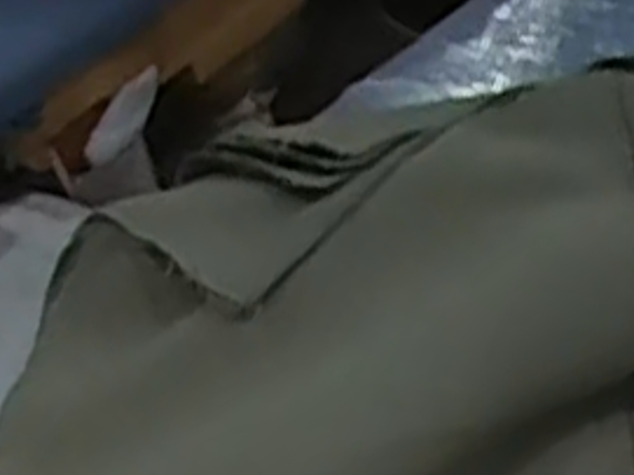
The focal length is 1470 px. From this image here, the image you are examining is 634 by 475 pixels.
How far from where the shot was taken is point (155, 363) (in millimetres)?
1009

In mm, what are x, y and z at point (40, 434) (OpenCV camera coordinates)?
(-185, 132, 1004)

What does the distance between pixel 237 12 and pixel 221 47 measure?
38mm

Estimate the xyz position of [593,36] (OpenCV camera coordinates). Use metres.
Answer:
(0.250, -0.182, 1.320)

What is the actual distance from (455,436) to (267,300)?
19.5 centimetres

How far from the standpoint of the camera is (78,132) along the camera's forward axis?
53.10 inches

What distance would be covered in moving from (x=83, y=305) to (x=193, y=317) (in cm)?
10.9

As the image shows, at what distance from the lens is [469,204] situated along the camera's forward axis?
96.8 centimetres

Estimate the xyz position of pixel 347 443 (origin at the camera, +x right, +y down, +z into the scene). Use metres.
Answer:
(0.018, 0.119, 0.855)

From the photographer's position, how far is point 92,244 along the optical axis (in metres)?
1.11

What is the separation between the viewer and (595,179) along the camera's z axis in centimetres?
96.1

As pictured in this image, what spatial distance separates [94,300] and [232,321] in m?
0.13

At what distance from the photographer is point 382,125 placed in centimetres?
129.7

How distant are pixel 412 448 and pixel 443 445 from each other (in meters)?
0.02

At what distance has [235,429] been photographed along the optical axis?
917 mm

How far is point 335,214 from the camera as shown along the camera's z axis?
99.4cm

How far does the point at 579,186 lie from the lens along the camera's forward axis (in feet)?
3.15
